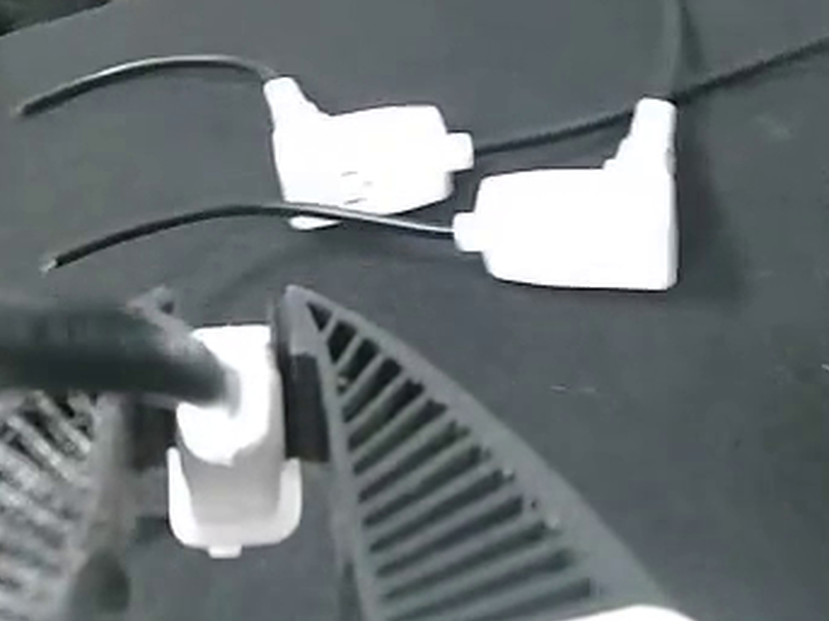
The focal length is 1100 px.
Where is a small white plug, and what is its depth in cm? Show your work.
Location: (235, 486)
Opposite edges: (178, 444), (284, 438)
Apparent size = √((284 - 178)² + (444 - 438)²) = 106 px
Physical size ≈ 1.1 cm
Distance from the camera = focal length · physical size / apparent size = 1100 · 1.1 / 106 = 11.4 cm
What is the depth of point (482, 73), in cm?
36.8
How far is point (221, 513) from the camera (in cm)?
12.3
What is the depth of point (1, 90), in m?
0.44
